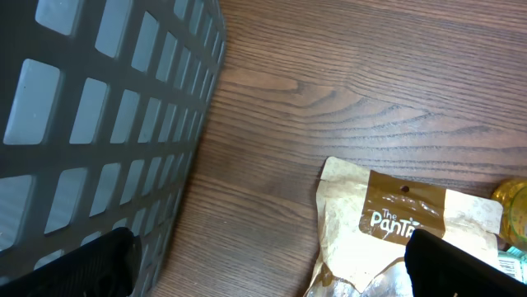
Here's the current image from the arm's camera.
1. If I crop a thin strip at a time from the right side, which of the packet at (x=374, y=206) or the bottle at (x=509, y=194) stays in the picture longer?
the packet
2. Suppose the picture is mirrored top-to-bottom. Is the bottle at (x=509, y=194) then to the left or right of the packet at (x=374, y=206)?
right
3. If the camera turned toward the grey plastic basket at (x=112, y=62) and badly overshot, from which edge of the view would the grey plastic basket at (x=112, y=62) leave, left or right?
right
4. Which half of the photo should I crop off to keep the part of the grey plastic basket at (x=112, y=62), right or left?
right
